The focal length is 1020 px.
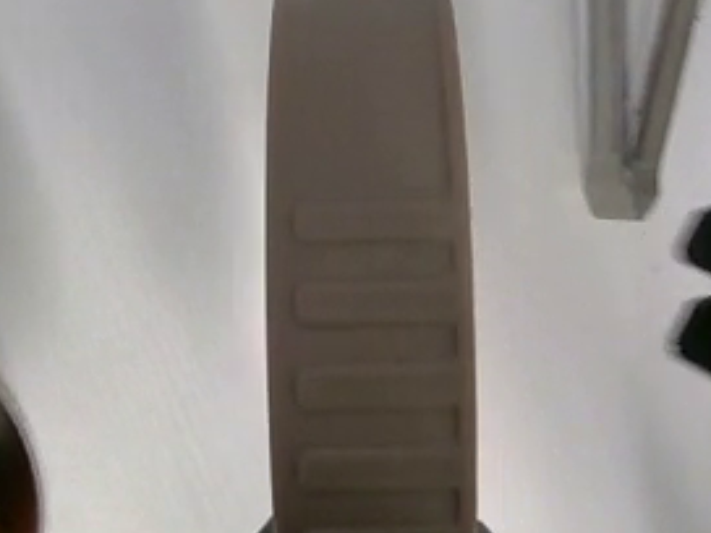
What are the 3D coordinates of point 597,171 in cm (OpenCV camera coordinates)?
(10.7, -4.1, 45.4)

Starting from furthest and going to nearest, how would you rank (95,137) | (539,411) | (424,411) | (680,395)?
(680,395)
(539,411)
(95,137)
(424,411)

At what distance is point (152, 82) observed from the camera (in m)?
0.332

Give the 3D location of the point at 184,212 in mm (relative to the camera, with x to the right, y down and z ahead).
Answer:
(-55, -17, 339)

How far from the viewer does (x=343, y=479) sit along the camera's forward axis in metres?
0.103

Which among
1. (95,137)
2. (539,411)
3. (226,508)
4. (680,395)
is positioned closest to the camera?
(95,137)

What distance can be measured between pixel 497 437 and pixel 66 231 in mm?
203

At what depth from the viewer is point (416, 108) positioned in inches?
4.28

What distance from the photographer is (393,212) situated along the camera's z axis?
105 millimetres

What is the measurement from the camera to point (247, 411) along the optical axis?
0.353 metres

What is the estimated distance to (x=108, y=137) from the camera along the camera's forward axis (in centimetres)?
32.4

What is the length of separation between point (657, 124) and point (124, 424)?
27.2 centimetres

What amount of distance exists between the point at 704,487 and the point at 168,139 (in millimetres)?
343

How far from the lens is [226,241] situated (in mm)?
348

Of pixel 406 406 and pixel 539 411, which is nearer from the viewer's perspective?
pixel 406 406

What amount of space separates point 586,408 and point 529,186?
0.350ft

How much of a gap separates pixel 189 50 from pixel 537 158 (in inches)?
6.41

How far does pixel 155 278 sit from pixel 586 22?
0.757ft

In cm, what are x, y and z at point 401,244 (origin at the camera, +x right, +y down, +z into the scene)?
(0.5, -0.2, 10.4)

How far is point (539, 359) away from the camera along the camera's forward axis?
0.441 m

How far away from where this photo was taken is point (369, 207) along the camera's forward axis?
0.105 m

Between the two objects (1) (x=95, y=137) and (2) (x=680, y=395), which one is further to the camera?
(2) (x=680, y=395)
